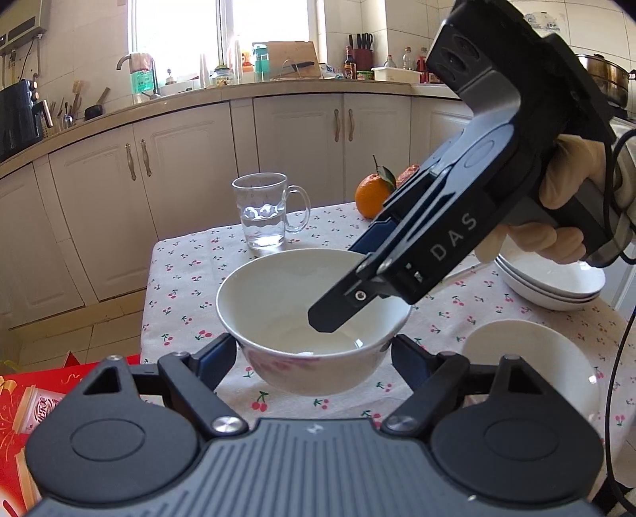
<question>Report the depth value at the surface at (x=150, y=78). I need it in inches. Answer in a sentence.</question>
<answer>The camera is separated from the surface at (x=150, y=78) by 40.7 inches.</answer>
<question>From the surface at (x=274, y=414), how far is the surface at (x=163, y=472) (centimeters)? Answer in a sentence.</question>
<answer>The actual distance between the surface at (x=274, y=414) and the surface at (x=163, y=472) is close to 18.5 centimeters.</answer>
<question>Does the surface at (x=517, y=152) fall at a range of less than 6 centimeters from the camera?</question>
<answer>no</answer>
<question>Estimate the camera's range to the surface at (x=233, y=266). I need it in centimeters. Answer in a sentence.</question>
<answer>The distance between the lens and the surface at (x=233, y=266) is 39.3 centimeters.</answer>
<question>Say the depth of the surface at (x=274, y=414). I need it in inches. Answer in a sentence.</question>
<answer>From where the picture was taken, the surface at (x=274, y=414) is about 8.2 inches away.</answer>
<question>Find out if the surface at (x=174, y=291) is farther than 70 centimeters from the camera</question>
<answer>no</answer>
